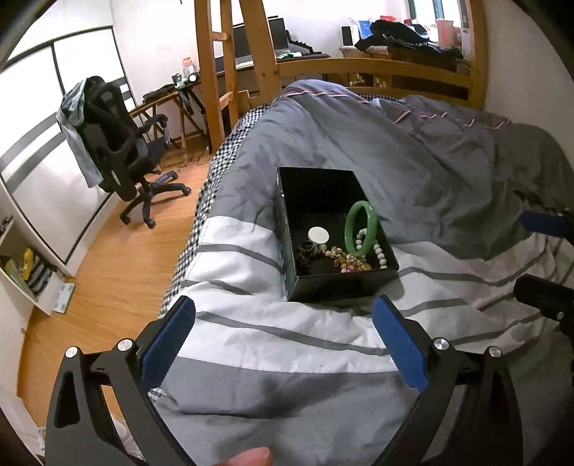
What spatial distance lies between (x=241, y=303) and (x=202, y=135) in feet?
7.494

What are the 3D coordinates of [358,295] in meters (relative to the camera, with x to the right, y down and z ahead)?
(0.087, 0.068, 0.248)

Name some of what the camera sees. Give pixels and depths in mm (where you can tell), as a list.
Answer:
- pale bead bracelet (377,247)
- green bangle (361,228)
- black open box (287,229): 231 mm
- white round disc (318,236): 308 mm
- striped quilt (273,344): 184 mm
- wooden floor (108,258): 1167 mm

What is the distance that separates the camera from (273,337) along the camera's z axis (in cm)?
19.2

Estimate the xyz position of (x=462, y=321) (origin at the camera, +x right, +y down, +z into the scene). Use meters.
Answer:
(0.212, 0.099, 0.186)

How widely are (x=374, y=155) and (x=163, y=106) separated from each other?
7.669 feet

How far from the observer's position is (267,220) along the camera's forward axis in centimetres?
30.2

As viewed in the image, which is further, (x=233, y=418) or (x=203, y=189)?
(x=203, y=189)

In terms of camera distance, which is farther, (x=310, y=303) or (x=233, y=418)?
(x=310, y=303)

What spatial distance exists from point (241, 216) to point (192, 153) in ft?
6.823

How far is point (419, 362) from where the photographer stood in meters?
0.060

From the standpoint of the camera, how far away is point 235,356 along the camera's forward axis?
6.45 inches

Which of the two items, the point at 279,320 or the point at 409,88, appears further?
the point at 409,88

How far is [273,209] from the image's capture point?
1.048 feet

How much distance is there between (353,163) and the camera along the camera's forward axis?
40.4 cm

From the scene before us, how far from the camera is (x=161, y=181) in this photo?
1482 millimetres

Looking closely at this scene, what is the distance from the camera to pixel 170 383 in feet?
0.451

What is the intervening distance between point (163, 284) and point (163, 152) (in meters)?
0.892
